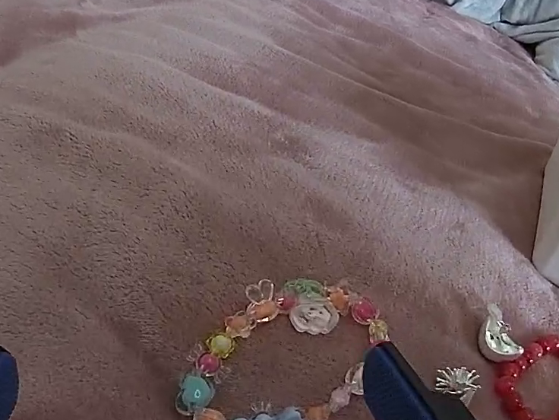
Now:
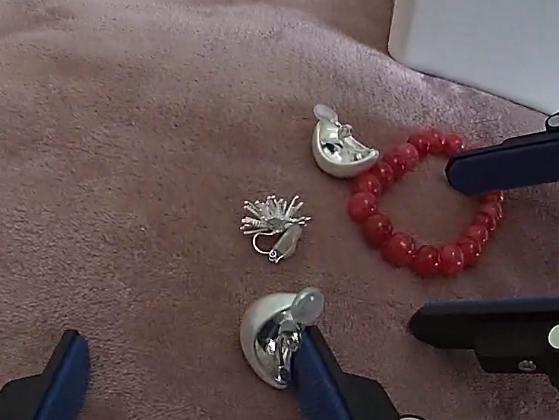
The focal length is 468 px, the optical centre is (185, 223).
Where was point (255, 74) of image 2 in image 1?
[448, 261]
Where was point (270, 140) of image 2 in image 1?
[456, 321]
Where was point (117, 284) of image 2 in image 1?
[358, 409]
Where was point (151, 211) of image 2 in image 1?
hidden
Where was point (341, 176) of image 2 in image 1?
[493, 360]
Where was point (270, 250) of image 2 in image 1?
hidden
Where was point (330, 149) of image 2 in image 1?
[491, 339]
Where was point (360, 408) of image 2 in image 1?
on the gripper
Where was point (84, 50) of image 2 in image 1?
[328, 197]
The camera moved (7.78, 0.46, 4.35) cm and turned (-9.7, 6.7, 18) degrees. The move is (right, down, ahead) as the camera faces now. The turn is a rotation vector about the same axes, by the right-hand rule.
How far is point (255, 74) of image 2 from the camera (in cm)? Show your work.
Match in image 1: (448, 261)
Lens distortion: too large to triangulate
Estimated depth ≈ 18.8 cm
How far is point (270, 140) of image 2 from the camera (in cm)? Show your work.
Match in image 1: (456, 321)
Lens distortion: too large to triangulate
Estimated depth ≈ 16.4 cm
